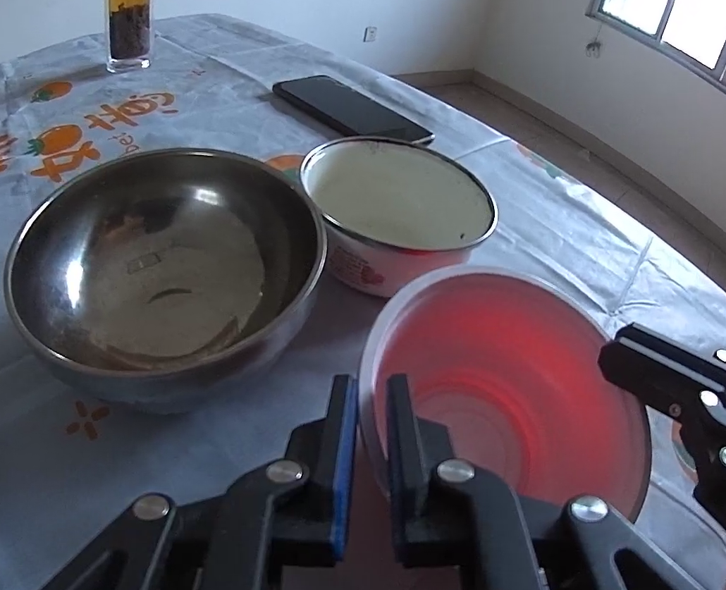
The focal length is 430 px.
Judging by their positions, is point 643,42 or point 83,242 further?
point 643,42

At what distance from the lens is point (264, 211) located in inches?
7.30

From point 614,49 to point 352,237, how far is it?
3198 mm

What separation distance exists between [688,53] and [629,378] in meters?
3.20

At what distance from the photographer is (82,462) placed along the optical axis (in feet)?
0.45

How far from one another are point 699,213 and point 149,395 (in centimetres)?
330.4

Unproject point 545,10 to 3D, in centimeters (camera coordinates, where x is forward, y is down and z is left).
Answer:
(246.3, -208.7, -134.2)

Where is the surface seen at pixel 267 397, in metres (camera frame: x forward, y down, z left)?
(0.176, 0.044, 0.040)

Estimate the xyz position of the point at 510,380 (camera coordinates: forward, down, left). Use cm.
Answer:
(17.3, 3.7, -6.2)

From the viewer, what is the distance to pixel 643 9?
200.2cm

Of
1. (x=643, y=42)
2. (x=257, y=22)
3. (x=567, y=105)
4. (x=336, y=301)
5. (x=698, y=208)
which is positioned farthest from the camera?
(x=567, y=105)

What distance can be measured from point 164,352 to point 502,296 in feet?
0.46

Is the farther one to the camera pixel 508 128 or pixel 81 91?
pixel 508 128

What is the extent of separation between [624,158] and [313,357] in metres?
3.19

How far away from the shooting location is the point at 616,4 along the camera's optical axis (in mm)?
2123

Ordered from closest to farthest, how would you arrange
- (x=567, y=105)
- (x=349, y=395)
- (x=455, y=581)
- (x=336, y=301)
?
(x=349, y=395) < (x=455, y=581) < (x=336, y=301) < (x=567, y=105)

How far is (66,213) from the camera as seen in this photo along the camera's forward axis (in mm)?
156

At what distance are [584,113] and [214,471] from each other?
331.8 cm

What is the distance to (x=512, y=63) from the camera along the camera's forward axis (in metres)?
2.86

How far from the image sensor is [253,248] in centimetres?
18.4

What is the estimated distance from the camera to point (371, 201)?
0.836ft

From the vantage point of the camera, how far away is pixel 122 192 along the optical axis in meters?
0.18
